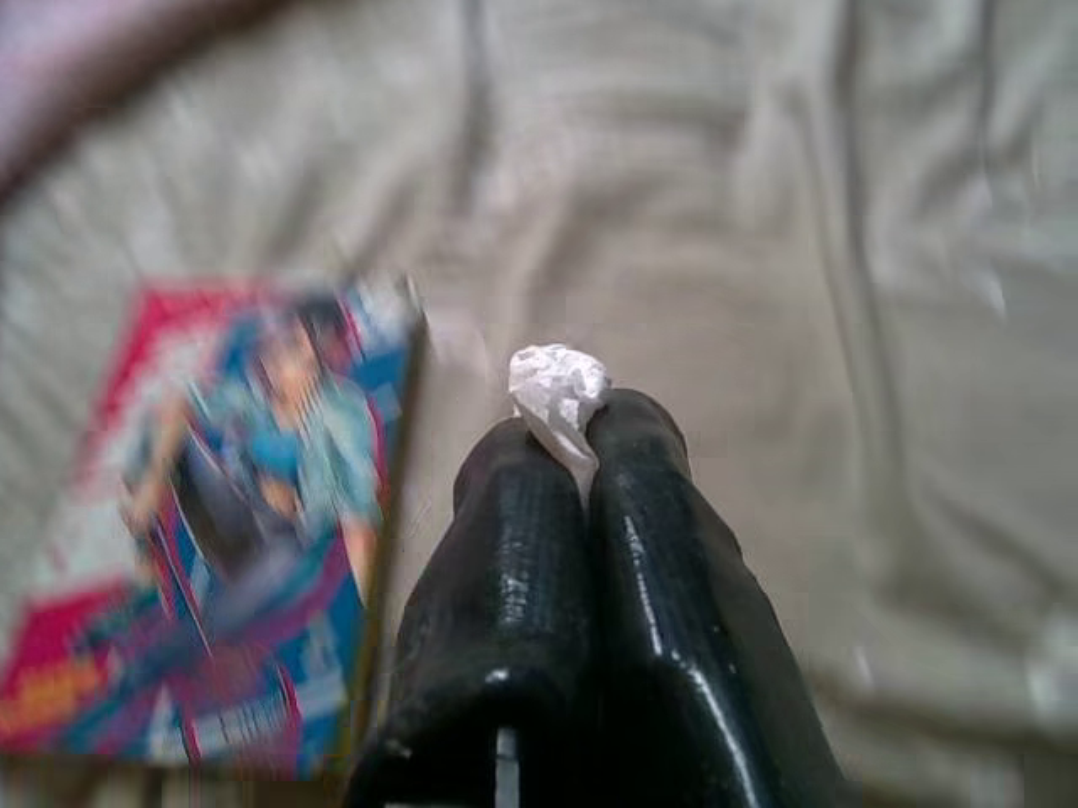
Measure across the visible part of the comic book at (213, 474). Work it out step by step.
Real size ≈ 17.4 cm
Endpoints: (173, 763), (240, 288)
Size in the image = sqrt((240 - 173)^2 + (763 - 288)^2) = 480 px
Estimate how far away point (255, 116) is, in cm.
32.4
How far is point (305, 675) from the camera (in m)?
0.210
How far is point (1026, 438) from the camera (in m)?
0.234
